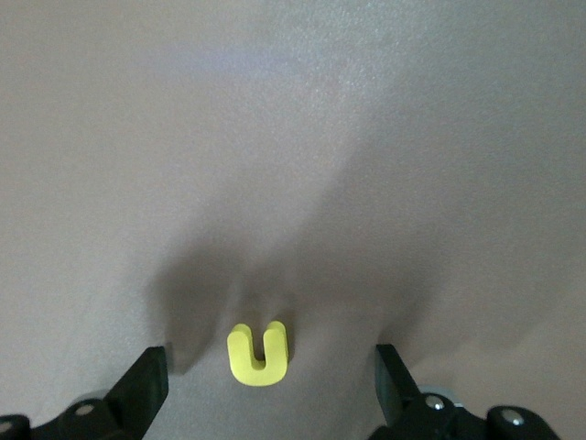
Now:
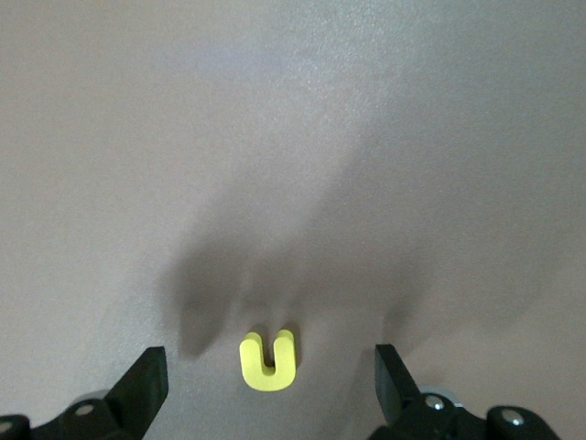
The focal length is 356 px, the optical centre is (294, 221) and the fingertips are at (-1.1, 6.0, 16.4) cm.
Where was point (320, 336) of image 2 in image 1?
[317, 336]
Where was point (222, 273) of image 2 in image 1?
[215, 274]
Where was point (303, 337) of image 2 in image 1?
[299, 336]
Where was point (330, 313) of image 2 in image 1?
[329, 315]
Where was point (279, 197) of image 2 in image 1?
[276, 199]
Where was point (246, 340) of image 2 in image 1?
[233, 332]
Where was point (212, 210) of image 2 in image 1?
[206, 211]
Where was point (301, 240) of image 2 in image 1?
[299, 242]
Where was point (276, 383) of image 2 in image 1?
[267, 378]
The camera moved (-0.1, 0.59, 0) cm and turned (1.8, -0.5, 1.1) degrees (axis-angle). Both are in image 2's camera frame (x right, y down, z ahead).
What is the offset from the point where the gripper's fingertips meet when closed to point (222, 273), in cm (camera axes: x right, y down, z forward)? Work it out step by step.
In image 1: (215, 274)
Lens distortion: small
With the camera's turn undone = (215, 274) rotated by (-1.8, 0.5, -1.1) degrees = (219, 287)
Disparity in y = 287 - 273 = 14 px
Pixels from centre = 287 - 221 = 66 px
Depth = (focal length * move down - pixels from centre * move ahead) / disparity = (356 * 0.59 - 66 * 0) / 14 = (210.04 - 0) / 14 = 210.04 / 14 = 15.0 cm
Right of the camera = (x - centre x) * depth / focal length = (222 - 294) * 15.0 / 356 = -3.0 cm
Down from the camera = (y - centre y) * depth / focal length = (273 - 221) * 15.0 / 356 = 2.2 cm
From the fingertips = (right, down, depth) - fingertips = (-3.0, 2.2, 15.0) - (-1.1, 6.0, 16.4) = (-1.9, -3.8, -1.4) cm
Between the fingers? no
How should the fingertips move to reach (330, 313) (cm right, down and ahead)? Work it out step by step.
In image 1: (329, 315)
Lens distortion: small
With the camera's turn undone = (329, 315) rotated by (-1.8, 0.5, -1.1) degrees = (334, 326)
Disparity in y = 326 - 313 = 13 px
Pixels from centre = 326 - 221 = 105 px
Depth = (focal length * move down - pixels from centre * move ahead) / disparity = (356 * 0.59 - 105 * 0) / 13 = (210.04 - 0) / 13 = 210.04 / 13 = 16.2 cm
Right of the camera = (x - centre x) * depth / focal length = (330 - 294) * 16.2 / 356 = 1.6 cm
Down from the camera = (y - centre y) * depth / focal length = (313 - 221) * 16.2 / 356 = 4.2 cm
From the fingertips = (right, down, depth) - fingertips = (1.6, 4.2, 16.2) - (-1.1, 6.0, 16.4) = (2.7, -1.8, -0.2) cm
Between the fingers? maybe
